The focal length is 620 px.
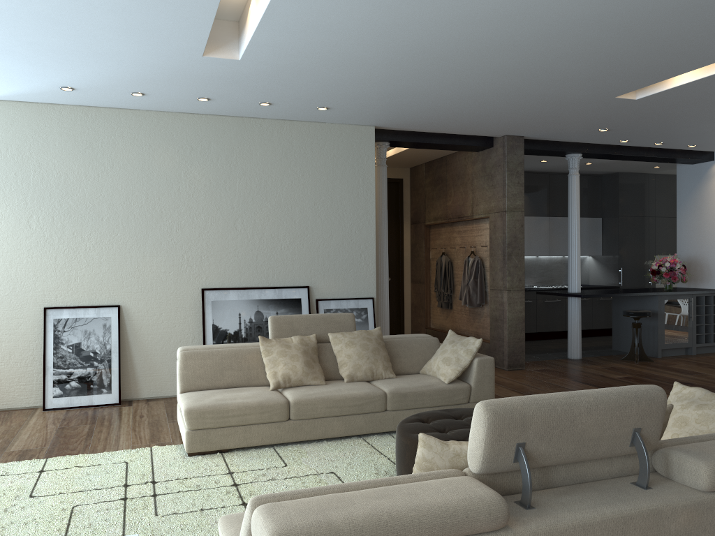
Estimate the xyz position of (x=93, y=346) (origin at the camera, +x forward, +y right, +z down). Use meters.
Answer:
(6.18, -2.63, 0.78)

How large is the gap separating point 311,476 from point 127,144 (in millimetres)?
4062

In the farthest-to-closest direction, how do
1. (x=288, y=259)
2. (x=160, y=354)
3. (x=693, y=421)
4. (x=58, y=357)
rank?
(x=288, y=259) → (x=160, y=354) → (x=58, y=357) → (x=693, y=421)

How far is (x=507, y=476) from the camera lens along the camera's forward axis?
2.19 metres

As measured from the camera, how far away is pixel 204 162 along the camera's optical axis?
6.61 meters

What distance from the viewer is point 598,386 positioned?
6.88 m

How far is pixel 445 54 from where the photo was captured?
4.74 meters

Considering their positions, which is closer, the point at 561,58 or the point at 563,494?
the point at 563,494

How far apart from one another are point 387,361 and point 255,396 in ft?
4.11

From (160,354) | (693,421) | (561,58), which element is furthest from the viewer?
(160,354)

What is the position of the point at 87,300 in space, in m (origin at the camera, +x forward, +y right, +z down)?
(6.23, -2.72, 0.33)

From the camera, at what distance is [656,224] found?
38.0 ft

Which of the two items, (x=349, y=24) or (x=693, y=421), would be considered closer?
(x=693, y=421)

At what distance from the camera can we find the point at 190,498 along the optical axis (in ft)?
12.1

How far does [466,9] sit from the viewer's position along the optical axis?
3.89 meters

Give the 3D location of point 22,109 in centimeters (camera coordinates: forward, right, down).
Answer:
(602, -326, -155)

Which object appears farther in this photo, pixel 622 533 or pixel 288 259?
pixel 288 259

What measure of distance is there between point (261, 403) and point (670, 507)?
309 centimetres

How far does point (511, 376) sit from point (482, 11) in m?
4.75

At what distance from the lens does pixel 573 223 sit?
8743mm

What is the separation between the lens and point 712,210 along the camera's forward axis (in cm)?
946

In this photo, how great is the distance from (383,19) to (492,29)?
0.78 m

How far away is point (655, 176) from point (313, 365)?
908 centimetres
